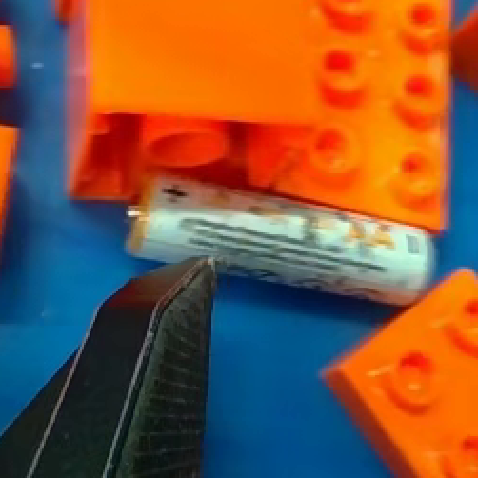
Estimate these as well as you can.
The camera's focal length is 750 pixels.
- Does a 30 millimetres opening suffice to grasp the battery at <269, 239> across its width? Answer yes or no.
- Yes
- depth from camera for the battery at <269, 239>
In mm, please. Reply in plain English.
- The distance between the camera and the battery at <269, 239> comes out to 119 millimetres.
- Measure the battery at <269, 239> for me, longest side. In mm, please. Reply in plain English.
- In real life, the battery at <269, 239> is about 50 millimetres long.
